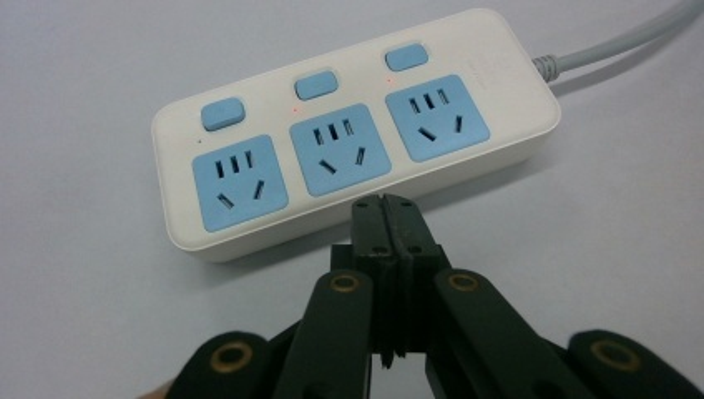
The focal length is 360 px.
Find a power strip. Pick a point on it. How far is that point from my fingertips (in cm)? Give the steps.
Where the fingertips would meet: at (382, 223), depth ≈ 11.4 cm
Power strip: at (412, 112), depth ≈ 14.9 cm
Ahead = object depth − fingertip depth = 14.9 − 11.4 = 3.5 cm
Right of the fingertips ≈ 1.5 cm
Down from the fingertips ≈ -4.4 cm
Distance = √(ahead² + right² + down²) = √(3.5² + 1.5² + (-4.4)²) = 5.8 cm
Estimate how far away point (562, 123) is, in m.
0.18
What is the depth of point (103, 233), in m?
0.17
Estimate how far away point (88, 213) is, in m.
0.17
